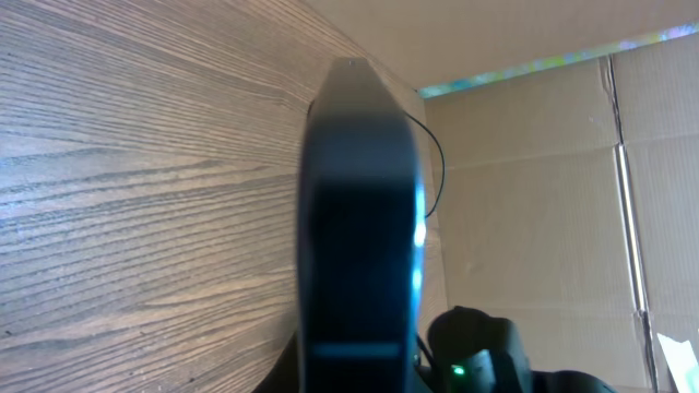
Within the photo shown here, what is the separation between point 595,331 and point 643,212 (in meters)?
0.297

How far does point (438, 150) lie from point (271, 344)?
995 mm

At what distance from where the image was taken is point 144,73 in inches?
11.61

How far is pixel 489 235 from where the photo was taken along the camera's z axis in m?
0.947

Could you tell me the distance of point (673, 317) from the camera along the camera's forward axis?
764mm

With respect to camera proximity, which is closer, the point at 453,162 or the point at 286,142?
the point at 286,142

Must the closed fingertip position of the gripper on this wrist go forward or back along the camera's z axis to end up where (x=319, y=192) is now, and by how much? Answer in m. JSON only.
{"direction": "back", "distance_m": 0.048}

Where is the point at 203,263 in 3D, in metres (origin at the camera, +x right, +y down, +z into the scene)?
(-0.134, 0.060, 0.322)

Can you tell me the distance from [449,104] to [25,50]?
36.72 inches

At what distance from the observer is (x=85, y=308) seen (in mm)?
237

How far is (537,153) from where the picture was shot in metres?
0.890

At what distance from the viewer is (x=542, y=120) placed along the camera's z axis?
0.885 m

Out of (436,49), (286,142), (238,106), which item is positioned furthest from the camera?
(436,49)

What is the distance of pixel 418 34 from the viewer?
0.668m

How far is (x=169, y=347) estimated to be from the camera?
28.5cm

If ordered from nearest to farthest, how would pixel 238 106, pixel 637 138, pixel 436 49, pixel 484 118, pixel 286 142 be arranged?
pixel 238 106, pixel 286 142, pixel 436 49, pixel 637 138, pixel 484 118

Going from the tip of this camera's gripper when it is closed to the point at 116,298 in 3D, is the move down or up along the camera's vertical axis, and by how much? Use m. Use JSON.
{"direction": "down", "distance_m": 0.040}

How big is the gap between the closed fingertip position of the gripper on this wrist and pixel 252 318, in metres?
0.302

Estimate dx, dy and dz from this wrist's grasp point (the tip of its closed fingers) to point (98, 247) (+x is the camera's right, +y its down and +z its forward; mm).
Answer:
(-177, 2, 154)

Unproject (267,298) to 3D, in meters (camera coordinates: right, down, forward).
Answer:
(-0.091, 0.111, 0.387)

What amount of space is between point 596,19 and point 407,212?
86.5 cm

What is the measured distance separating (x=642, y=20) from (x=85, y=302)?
0.996 metres

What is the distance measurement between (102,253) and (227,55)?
236mm

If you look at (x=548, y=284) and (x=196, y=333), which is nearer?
(x=196, y=333)

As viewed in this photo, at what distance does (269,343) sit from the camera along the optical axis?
2.88 inches

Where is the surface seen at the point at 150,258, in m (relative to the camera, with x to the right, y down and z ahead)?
(-0.159, 0.048, 0.280)

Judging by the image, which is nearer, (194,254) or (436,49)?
(194,254)
